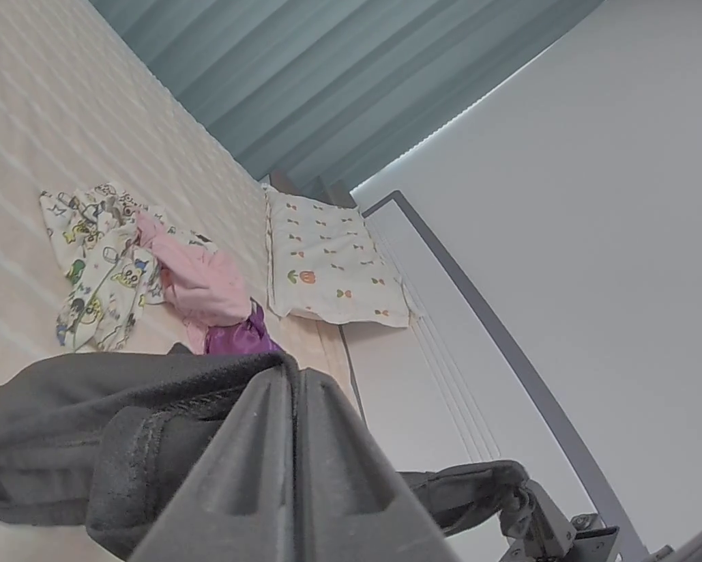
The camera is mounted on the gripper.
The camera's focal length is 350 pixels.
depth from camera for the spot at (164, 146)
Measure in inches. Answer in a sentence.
The range from the camera to the spot at (164, 146) is 32.1 inches.
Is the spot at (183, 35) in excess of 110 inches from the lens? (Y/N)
N
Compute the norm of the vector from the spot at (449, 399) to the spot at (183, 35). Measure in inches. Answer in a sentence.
A string stretched from the spot at (449, 399) to the spot at (183, 35) would measure 65.6 inches.
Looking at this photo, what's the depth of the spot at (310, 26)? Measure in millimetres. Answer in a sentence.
The spot at (310, 26) sits 1278 millimetres from the camera.
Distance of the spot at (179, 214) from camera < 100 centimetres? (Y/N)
Y
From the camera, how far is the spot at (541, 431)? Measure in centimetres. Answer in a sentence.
Along the camera's viewing axis, the spot at (541, 431) is 70.0 centimetres out.
